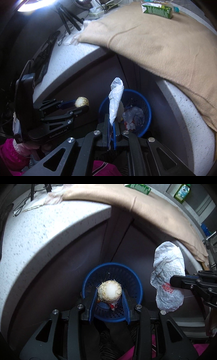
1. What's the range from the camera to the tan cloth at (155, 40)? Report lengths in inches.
4.5 inches.
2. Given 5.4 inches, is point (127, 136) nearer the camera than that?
Yep.
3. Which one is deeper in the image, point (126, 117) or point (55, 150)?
Point (126, 117).
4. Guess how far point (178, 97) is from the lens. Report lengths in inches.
3.6 inches.
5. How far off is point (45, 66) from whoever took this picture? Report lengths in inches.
10.3 inches.
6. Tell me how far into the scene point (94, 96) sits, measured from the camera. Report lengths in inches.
16.5 inches.
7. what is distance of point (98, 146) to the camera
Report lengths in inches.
2.6 inches.
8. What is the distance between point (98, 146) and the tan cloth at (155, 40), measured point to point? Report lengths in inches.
7.3 inches.
